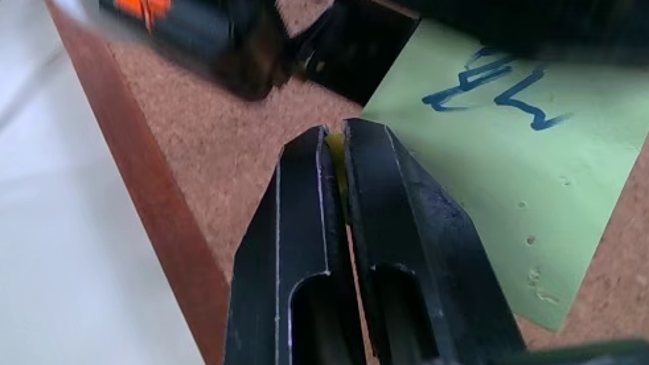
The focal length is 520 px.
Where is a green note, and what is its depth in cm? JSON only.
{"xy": [506, 148], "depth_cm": 10.1}
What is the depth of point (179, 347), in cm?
18.4
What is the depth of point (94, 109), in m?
0.226
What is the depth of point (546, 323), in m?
0.089
